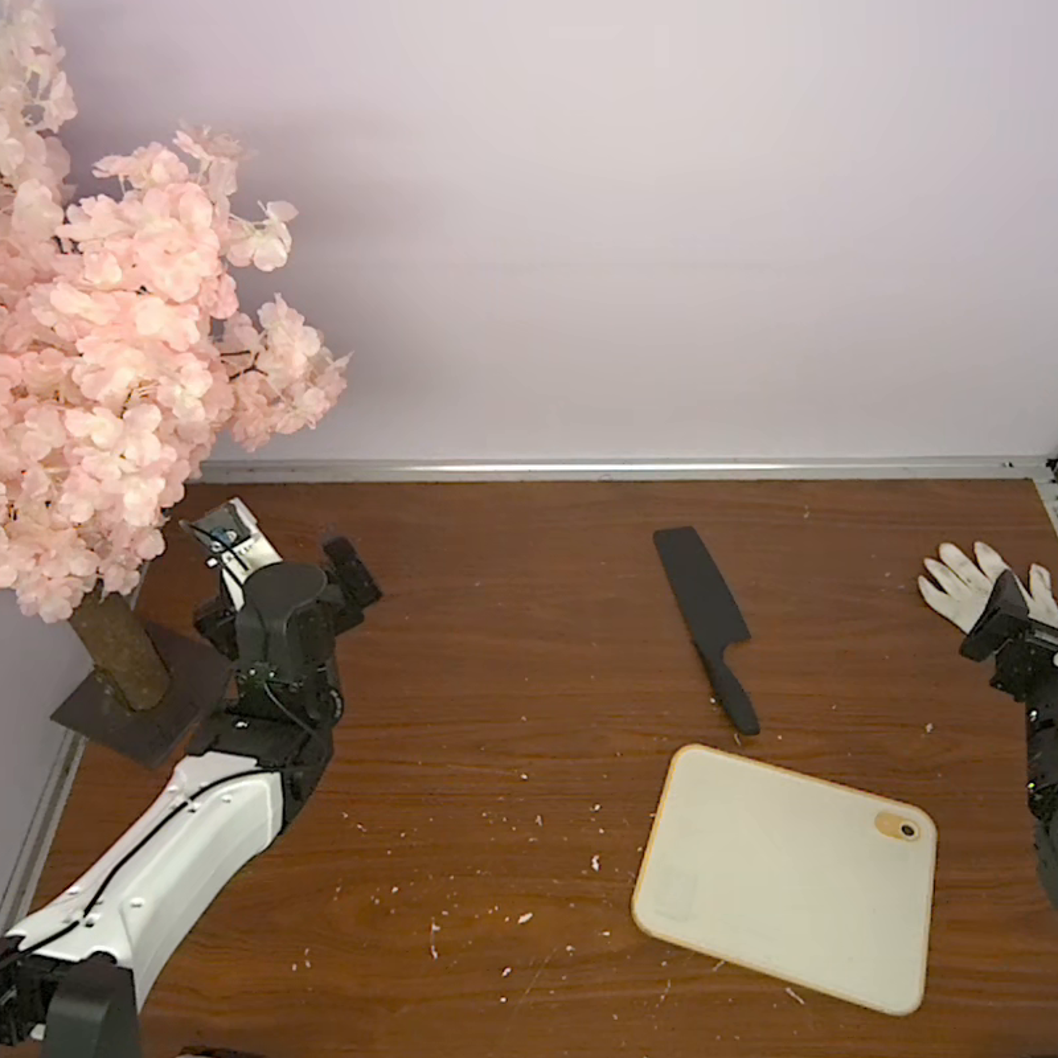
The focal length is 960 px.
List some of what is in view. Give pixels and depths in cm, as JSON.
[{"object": "pink cherry blossom tree", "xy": [78, 336], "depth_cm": 65.2}, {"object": "dark metal tree base plate", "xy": [94, 712], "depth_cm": 102.4}]
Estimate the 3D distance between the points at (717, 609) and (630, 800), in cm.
25.8
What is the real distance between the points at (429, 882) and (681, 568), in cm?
46.3
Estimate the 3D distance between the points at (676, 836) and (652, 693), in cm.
16.6
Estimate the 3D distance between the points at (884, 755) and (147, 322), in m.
0.782
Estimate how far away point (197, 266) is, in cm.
64.3
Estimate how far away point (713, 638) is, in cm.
107.7
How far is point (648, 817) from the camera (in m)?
0.934
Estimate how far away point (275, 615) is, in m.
0.631
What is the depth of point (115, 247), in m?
0.646
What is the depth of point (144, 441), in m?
0.628
